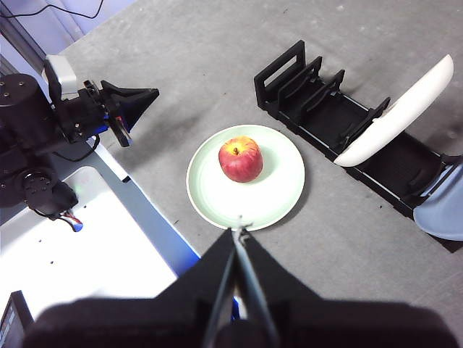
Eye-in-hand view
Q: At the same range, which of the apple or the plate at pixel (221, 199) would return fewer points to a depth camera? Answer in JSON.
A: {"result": "the apple"}
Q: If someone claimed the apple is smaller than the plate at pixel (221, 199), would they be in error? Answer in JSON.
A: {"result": "no"}
